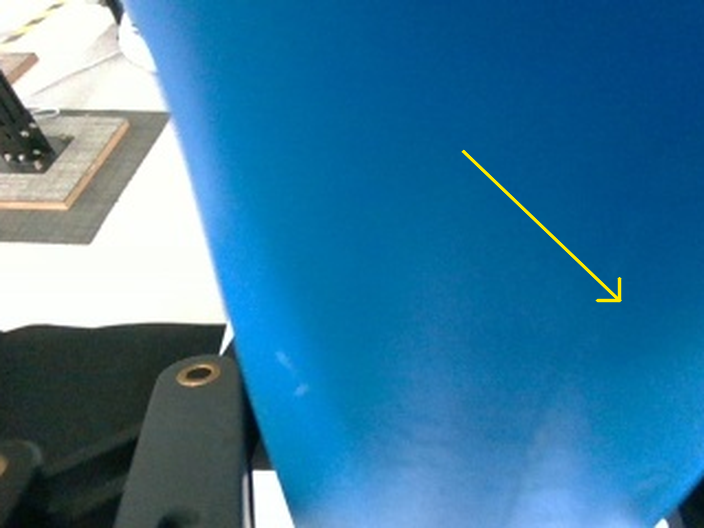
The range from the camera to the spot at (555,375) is 5.1cm.
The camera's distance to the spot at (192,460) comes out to 6.8cm.
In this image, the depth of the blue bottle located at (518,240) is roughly 4.2cm.
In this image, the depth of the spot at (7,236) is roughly 122.4cm.
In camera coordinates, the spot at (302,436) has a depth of 6.8cm.
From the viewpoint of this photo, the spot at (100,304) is 106.8cm away.
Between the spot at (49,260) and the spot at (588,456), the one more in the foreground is the spot at (588,456).
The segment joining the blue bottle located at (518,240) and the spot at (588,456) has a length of 3.7cm.
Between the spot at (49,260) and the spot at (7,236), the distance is 15.5cm.
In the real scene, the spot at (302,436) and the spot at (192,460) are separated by 1.5cm, point to point.
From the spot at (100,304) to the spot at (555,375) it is 116.3cm.
